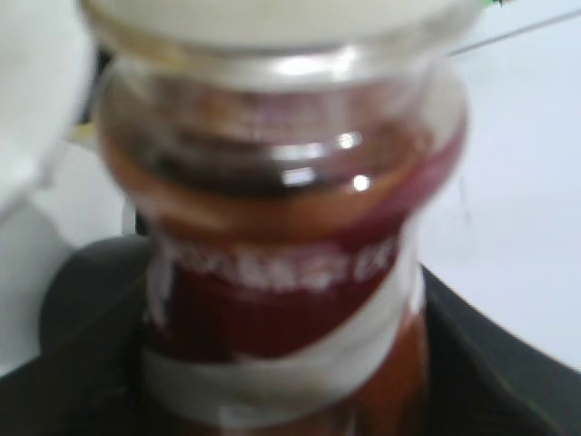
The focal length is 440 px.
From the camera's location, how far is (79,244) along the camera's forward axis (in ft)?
0.772

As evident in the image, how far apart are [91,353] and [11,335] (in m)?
0.155

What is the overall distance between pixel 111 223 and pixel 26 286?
0.057 metres

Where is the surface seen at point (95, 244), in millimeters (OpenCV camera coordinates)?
(-102, 23, 233)

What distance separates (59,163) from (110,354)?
196 mm

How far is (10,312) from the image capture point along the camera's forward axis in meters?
0.200

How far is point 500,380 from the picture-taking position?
0.068 m

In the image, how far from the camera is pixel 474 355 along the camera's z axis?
75 mm

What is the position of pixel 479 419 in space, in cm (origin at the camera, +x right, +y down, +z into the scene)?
(3.1, 3.6, 7.5)

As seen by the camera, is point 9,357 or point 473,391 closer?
point 473,391

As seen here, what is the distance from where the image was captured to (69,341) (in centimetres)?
7.9

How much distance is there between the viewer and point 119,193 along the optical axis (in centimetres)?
26.5

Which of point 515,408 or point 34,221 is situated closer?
point 515,408

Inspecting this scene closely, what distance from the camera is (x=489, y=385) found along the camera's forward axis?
0.071 metres

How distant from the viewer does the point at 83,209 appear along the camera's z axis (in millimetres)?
245
